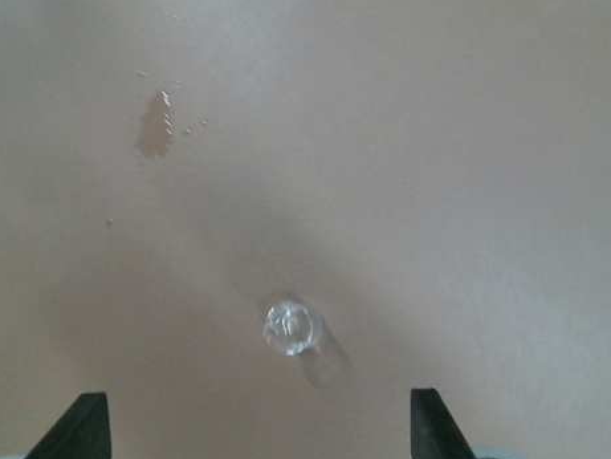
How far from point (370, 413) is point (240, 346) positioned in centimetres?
15.9

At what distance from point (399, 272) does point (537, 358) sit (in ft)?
0.508

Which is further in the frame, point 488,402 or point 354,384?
point 354,384

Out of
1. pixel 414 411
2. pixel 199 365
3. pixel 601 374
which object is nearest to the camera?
pixel 414 411

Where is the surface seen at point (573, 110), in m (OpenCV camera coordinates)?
(0.274, -0.122, 0.523)

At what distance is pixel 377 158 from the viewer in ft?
1.878

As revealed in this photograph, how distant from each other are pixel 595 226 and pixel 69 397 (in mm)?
629

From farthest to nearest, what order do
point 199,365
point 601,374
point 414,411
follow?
point 199,365
point 601,374
point 414,411

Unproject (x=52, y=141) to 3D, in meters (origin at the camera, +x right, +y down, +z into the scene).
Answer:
(-0.353, -0.123, 0.701)

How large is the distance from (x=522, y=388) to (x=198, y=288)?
1.193ft

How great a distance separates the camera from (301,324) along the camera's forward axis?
0.570 meters

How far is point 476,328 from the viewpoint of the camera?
52.1 cm

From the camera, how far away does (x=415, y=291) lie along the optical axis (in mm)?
542

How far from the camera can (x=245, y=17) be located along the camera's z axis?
644 mm

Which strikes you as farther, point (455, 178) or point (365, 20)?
point (365, 20)

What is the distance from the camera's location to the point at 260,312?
58.5 centimetres

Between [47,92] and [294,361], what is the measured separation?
51.6cm

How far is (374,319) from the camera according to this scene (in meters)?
0.550

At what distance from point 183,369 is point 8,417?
0.847 feet

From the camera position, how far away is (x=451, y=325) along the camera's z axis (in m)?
0.528

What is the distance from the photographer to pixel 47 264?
26.51 inches

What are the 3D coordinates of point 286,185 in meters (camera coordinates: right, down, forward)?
(-0.022, -0.052, 0.597)
